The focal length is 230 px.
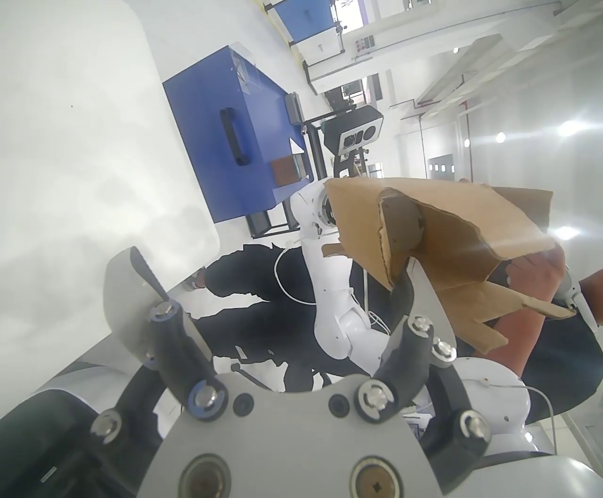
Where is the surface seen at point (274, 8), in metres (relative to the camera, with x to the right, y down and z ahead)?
(-0.324, -4.253, 3.700)

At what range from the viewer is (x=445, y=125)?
19.739 feet

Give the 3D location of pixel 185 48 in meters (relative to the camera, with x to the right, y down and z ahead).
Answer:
(-0.856, -1.601, 1.692)

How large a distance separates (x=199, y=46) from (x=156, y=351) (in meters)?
2.672

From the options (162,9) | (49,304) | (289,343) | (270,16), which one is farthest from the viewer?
(270,16)

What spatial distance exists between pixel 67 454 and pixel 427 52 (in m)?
7.264

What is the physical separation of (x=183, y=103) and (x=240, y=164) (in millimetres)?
213

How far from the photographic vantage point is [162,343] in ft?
0.224

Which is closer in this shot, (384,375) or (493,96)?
(384,375)

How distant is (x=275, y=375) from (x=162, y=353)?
2284mm

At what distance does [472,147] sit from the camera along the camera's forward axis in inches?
225.41

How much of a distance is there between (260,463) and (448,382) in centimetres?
6.4

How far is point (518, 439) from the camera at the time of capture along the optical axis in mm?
245

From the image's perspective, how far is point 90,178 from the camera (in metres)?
0.335

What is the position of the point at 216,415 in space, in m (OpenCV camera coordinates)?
(-0.019, 0.041, 0.054)

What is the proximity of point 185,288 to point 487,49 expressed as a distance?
297.03 inches

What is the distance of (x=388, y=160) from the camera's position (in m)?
6.559

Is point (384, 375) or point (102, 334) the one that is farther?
point (102, 334)

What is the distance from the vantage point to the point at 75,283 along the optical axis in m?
0.296

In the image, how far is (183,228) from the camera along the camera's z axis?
500mm

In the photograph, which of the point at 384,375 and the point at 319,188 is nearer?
the point at 384,375

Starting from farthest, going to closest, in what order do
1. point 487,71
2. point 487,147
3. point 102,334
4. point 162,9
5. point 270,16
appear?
point 487,147 > point 487,71 > point 270,16 > point 162,9 > point 102,334

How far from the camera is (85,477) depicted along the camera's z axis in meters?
0.506
